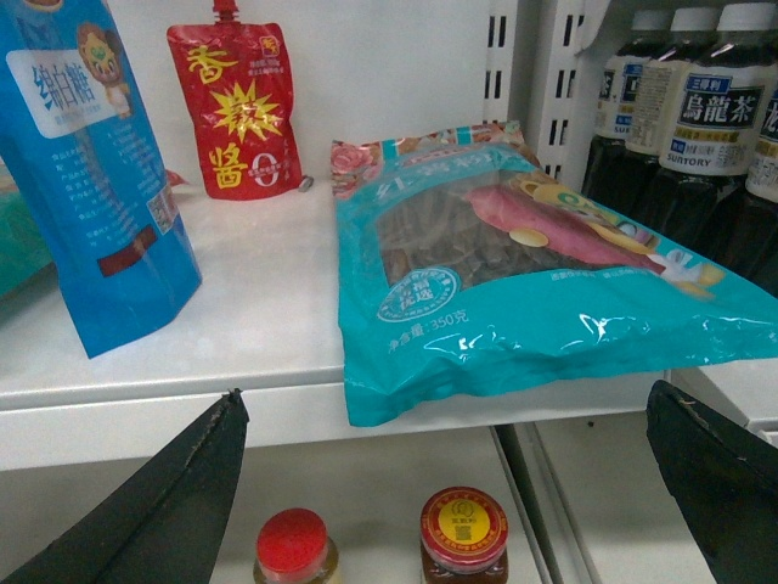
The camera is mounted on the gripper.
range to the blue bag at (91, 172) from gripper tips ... 21.3 centimeters
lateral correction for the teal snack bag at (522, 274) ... right
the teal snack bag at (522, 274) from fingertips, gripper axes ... right: 5.1 centimeters; down: 3.7 centimeters; forward: 13.4 centimeters
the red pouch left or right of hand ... left
